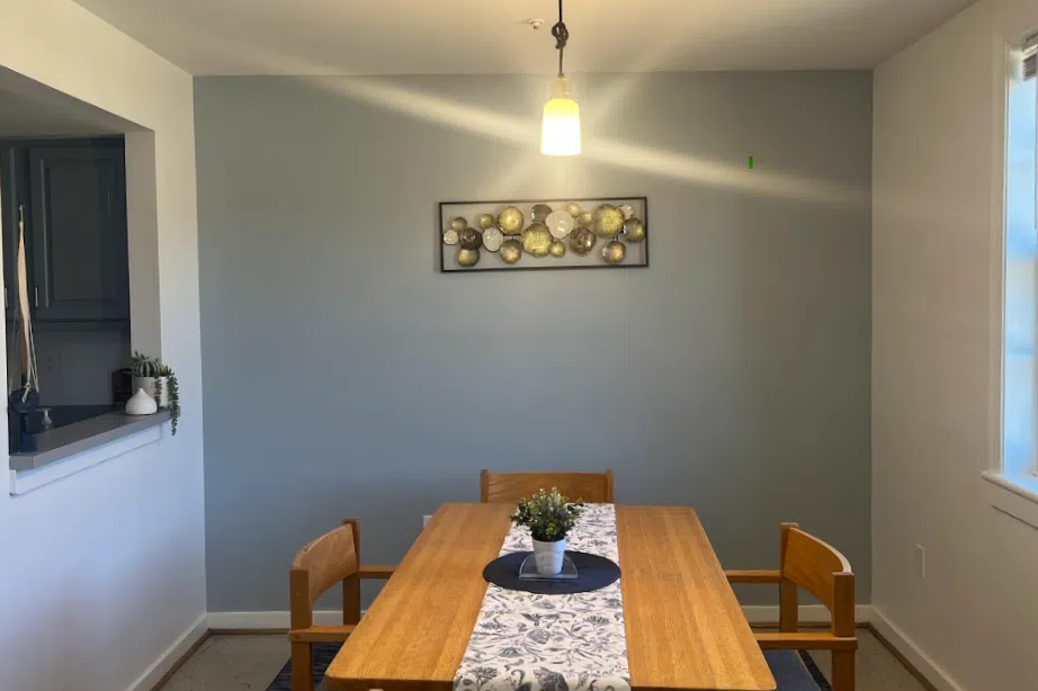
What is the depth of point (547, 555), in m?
2.17
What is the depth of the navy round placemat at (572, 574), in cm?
218.0
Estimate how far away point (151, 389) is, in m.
3.27
